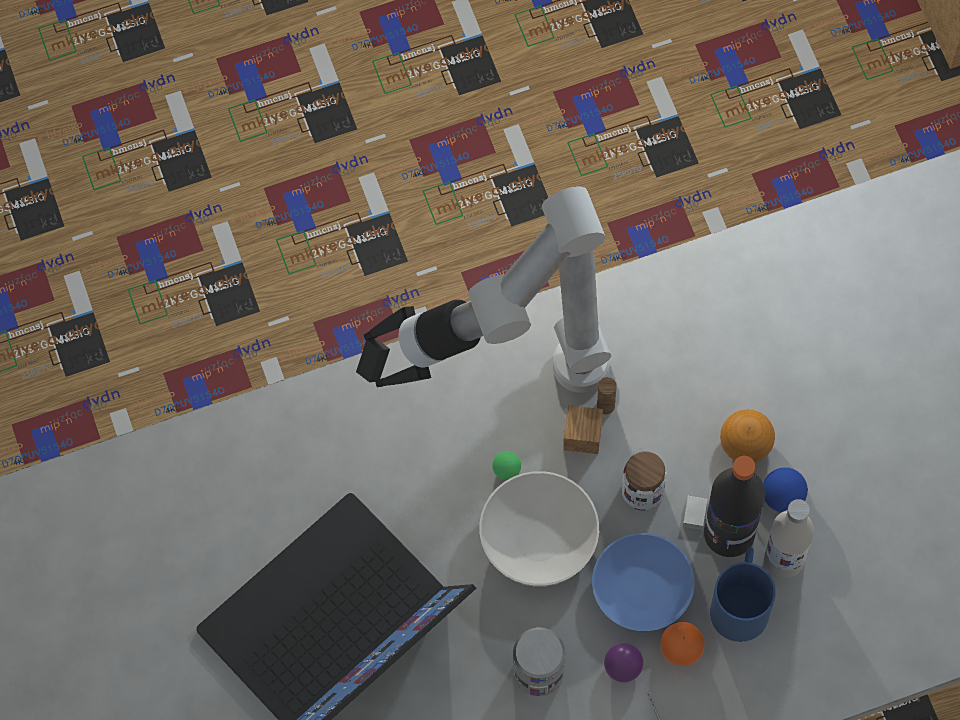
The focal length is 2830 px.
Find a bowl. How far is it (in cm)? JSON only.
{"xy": [643, 582], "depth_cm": 414.0}
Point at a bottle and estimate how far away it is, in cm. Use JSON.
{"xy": [789, 540], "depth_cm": 400.0}
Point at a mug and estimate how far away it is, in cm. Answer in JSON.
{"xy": [742, 600], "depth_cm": 412.8}
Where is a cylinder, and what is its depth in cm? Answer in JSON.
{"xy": [606, 395], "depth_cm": 416.3}
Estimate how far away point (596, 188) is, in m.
5.149
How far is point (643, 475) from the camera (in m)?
4.098
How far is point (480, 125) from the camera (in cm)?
519.8
